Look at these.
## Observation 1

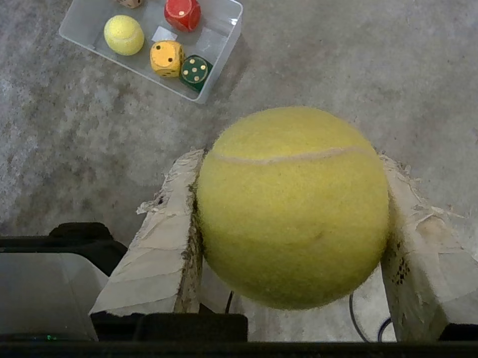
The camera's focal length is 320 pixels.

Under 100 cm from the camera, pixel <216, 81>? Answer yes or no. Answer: yes
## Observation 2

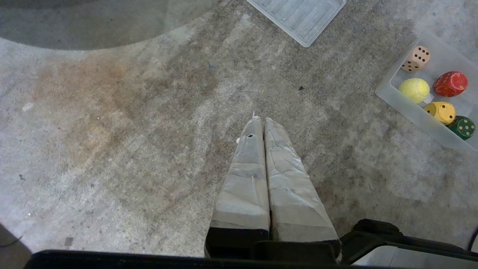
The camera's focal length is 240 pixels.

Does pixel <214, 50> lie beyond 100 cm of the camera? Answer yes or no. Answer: no
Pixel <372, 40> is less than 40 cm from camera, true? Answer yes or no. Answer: no
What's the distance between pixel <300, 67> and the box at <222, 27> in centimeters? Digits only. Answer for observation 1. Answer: 15.9
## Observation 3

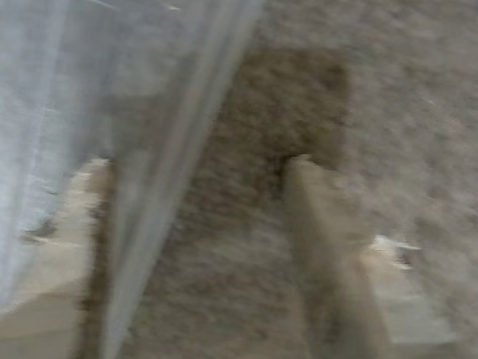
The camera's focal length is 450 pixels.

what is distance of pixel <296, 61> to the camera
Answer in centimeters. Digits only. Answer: 12.3
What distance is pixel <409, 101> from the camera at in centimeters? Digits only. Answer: 13.0
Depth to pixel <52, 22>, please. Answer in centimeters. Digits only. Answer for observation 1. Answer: 63.4
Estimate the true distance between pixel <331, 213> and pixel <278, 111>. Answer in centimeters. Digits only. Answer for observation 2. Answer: 28.7
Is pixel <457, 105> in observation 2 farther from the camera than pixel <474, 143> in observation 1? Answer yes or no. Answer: yes
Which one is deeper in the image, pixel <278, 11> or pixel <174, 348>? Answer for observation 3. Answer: pixel <174, 348>
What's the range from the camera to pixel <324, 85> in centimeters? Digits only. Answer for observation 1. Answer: 58.0
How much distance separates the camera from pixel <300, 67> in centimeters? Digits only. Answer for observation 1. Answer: 58.5
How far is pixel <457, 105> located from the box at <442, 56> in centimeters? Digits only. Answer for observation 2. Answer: 14.3
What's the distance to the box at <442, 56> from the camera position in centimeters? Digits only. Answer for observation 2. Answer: 60.3
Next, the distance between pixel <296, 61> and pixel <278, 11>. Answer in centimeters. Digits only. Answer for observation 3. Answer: 1.3
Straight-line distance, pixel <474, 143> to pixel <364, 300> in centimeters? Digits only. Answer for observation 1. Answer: 35.2
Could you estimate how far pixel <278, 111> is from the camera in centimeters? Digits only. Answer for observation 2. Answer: 62.2
